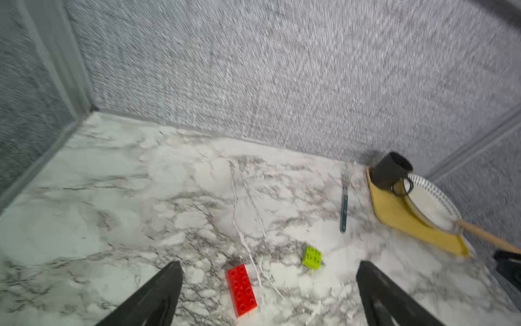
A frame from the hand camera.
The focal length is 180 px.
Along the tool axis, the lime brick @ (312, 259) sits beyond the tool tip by 175 mm.
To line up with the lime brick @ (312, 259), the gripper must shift right.
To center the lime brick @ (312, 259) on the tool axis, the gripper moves 89 mm to the right and 221 mm down.
